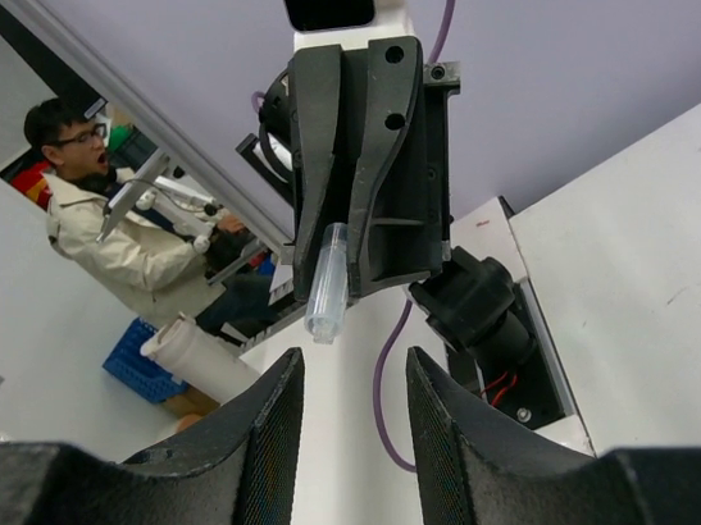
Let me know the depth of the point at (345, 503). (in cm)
56.4
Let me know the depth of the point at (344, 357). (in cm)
75.9
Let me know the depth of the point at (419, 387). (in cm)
12.1
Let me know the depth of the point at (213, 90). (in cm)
67.0
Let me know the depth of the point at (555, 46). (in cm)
62.3
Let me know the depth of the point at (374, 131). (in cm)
19.2
